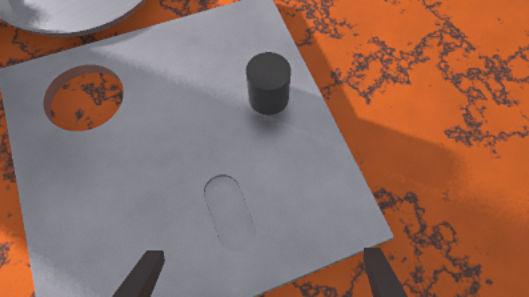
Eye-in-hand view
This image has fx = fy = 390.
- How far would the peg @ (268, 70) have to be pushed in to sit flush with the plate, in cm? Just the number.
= 2.9
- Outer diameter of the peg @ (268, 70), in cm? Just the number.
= 2.7
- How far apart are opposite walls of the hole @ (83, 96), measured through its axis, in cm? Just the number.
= 5.0
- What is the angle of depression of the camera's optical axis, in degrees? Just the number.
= 65
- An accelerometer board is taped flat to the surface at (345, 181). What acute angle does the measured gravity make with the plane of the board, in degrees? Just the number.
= 90
